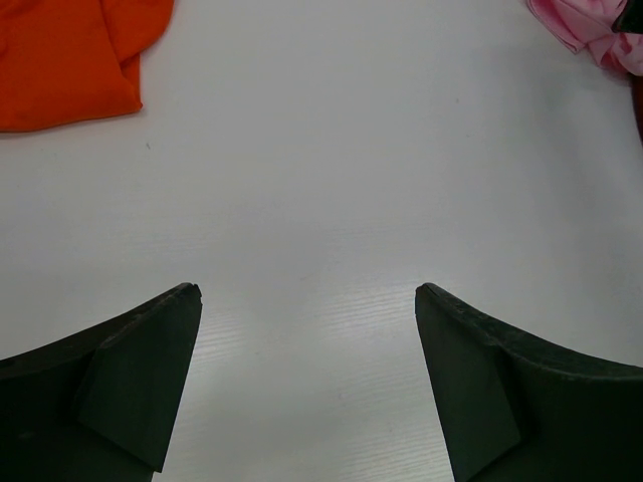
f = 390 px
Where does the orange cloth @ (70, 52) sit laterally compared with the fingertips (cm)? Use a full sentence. For the fingers to line up with the orange cloth, the hand should shift 23.2cm to the left.
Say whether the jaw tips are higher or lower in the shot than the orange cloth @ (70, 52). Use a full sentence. In the shot, the jaw tips appear lower than the orange cloth @ (70, 52).
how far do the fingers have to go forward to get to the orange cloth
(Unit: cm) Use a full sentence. Along where the gripper points, the separation between its tips and the orange cloth is 29.3cm.
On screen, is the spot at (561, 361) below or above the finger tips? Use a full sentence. The spot at (561, 361) appears below the finger tips in the photo.
